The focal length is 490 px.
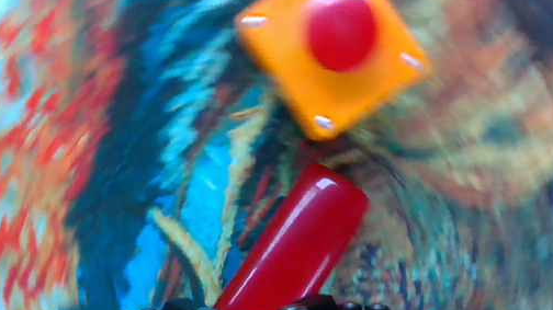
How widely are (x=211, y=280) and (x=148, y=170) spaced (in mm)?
85

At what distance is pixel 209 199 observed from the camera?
0.329m

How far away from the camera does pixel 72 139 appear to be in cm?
32.3

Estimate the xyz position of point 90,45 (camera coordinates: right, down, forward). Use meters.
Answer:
(-0.122, -0.072, 0.325)

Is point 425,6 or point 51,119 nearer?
point 51,119

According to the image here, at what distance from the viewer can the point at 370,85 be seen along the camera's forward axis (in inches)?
10.80

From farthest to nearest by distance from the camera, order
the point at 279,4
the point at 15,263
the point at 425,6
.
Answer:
the point at 425,6 > the point at 15,263 > the point at 279,4

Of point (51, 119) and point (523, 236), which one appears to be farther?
point (523, 236)

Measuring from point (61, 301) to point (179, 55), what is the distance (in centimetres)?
18.2

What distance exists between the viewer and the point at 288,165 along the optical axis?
0.334m

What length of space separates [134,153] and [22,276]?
11.0cm

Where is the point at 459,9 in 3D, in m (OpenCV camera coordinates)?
(0.122, -0.098, 0.345)

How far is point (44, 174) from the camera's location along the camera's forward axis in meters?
0.321

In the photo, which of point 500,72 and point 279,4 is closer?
point 279,4

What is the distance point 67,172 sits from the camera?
32.2 cm

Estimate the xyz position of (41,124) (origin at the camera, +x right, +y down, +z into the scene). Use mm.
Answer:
(-155, -20, 321)

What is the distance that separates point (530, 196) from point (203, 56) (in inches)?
9.48

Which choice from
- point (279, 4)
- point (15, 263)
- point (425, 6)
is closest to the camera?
point (279, 4)

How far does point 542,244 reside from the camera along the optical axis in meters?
0.346

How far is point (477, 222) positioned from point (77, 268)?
0.890 feet

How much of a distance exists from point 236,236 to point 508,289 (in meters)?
0.189

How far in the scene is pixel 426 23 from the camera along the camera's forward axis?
0.343m

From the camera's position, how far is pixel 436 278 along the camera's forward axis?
0.340 metres
